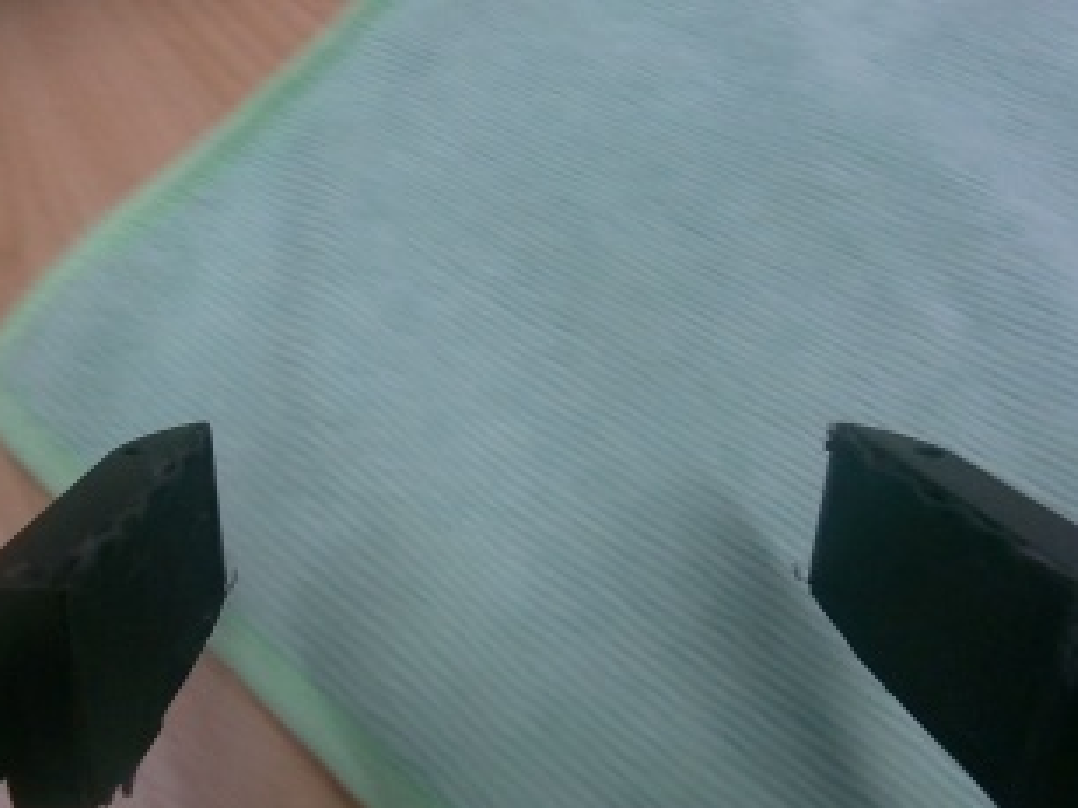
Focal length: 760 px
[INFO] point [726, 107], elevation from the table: 0.000m
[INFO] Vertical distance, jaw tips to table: 0.017m
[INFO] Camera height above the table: 0.121m
